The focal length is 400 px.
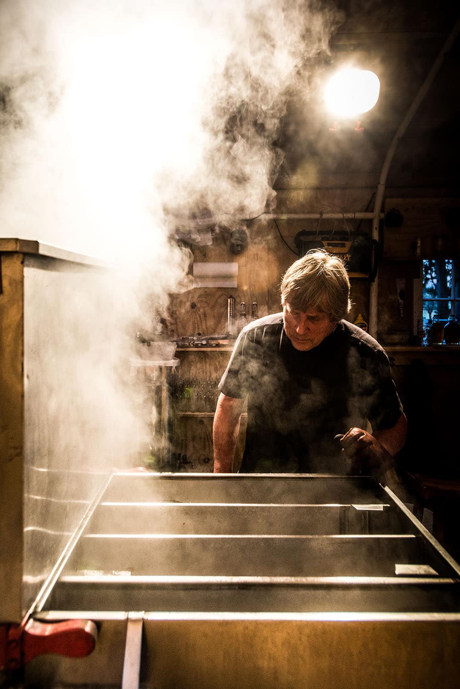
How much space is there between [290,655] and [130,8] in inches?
115

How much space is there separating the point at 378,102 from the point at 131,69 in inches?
97.3

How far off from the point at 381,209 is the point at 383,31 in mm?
1851

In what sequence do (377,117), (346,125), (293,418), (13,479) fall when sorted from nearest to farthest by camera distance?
1. (13,479)
2. (293,418)
3. (346,125)
4. (377,117)

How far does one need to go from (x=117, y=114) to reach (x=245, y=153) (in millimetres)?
1871

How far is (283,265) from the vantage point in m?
4.56

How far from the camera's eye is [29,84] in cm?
231

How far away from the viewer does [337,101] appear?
2770 millimetres

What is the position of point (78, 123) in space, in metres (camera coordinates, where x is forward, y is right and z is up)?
(2.46, -0.93, 1.36)

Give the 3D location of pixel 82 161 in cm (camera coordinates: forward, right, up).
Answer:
(254, -94, 117)

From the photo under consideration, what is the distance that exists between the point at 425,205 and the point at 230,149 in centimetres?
231

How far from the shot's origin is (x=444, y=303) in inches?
184

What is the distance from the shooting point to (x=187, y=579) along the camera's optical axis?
0.81 m

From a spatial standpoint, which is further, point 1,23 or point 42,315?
point 1,23

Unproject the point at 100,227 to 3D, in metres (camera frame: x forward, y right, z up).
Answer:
(2.70, -0.88, 0.79)

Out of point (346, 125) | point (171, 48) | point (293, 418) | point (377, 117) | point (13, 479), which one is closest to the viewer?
point (13, 479)

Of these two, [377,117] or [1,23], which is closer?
[1,23]

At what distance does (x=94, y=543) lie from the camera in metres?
1.06

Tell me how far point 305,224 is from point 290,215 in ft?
0.79

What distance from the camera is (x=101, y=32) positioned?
2.28m

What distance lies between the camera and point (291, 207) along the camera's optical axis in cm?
452

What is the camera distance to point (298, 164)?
443 centimetres

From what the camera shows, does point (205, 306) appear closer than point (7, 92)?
No
